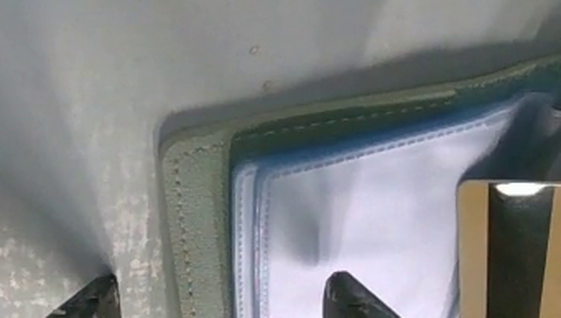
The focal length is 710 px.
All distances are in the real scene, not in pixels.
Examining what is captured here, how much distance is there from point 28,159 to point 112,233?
26 millimetres

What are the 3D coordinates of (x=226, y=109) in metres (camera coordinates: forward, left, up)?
(0.129, 0.010, 0.009)

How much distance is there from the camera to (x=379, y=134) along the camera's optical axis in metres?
0.14

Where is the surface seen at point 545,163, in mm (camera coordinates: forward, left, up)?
(160, -58, -1)

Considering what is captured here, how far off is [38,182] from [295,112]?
4.9 centimetres

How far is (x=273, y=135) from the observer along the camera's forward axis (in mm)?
136

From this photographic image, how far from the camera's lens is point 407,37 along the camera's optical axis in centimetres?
13.4

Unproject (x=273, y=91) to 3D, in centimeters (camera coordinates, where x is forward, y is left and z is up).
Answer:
(13.1, 0.2, 1.2)

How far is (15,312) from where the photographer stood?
0.14 meters

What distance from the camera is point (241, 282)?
0.15m

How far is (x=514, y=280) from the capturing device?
17.4cm

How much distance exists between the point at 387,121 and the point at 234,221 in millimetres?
37

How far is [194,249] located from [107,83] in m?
0.05

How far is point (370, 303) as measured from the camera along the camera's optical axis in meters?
0.12

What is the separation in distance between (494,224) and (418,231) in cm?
1.7

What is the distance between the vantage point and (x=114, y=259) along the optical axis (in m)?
0.14

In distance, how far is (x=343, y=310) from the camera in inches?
4.76

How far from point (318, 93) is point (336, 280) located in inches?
1.42
